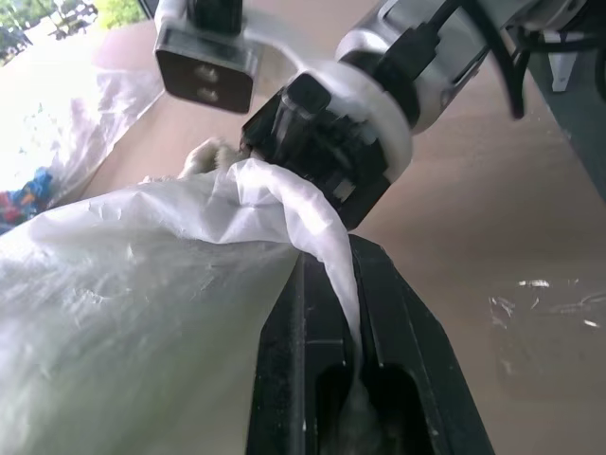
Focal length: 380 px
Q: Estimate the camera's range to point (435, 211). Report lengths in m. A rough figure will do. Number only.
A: 0.25
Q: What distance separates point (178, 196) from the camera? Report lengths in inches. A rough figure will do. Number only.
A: 4
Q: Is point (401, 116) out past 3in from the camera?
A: Yes.
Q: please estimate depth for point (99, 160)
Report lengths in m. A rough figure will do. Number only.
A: 0.37
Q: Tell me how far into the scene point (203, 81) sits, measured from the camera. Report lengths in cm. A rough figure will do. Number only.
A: 14
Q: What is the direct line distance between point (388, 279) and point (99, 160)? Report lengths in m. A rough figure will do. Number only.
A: 0.37
